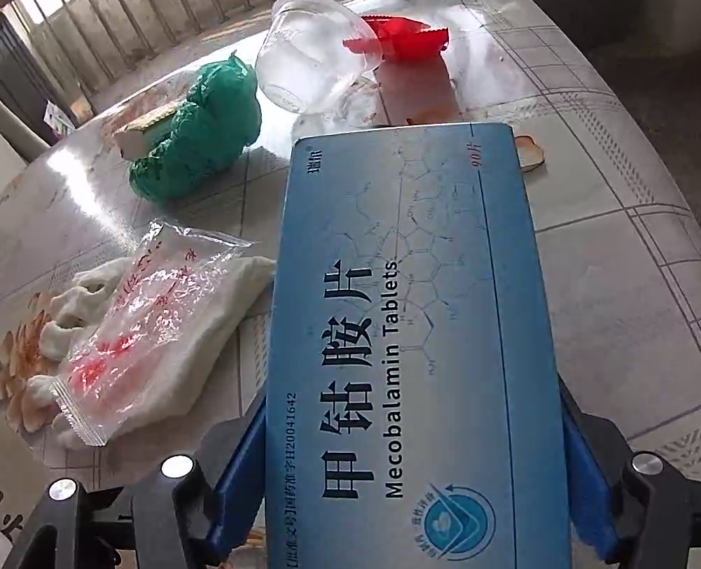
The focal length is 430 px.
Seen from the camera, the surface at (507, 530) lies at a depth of 2.9 inches.
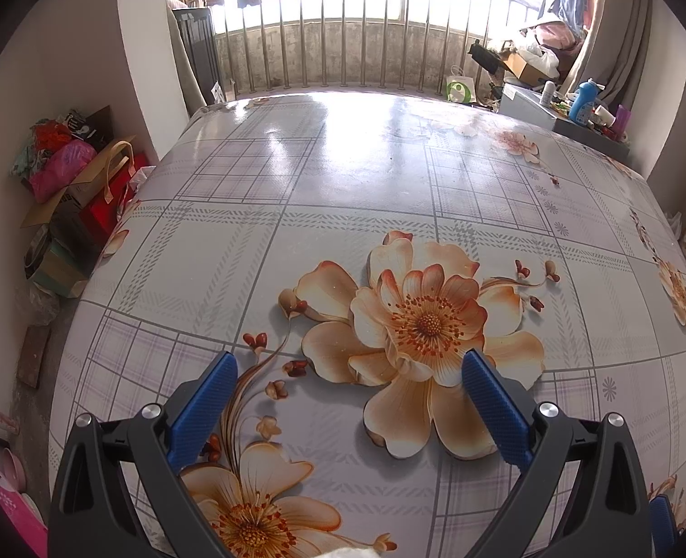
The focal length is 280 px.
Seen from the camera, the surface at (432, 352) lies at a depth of 4.6 inches.
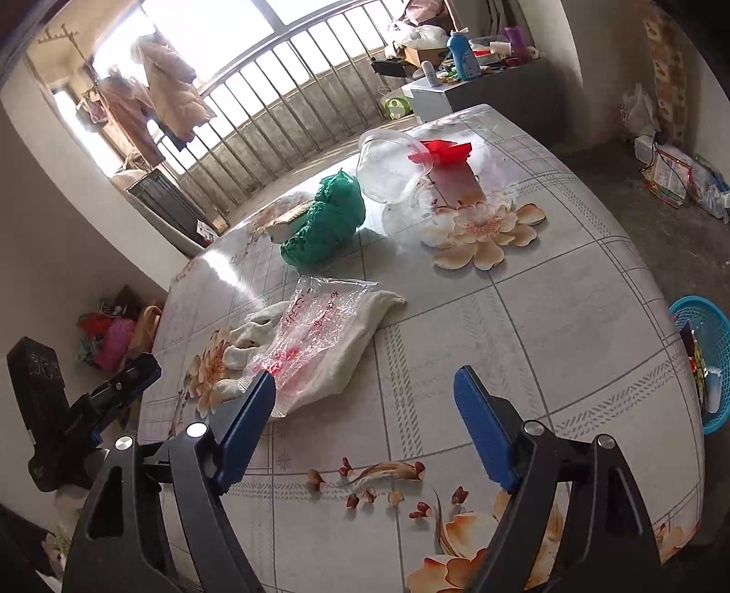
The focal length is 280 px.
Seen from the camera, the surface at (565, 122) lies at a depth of 33.0 inches.
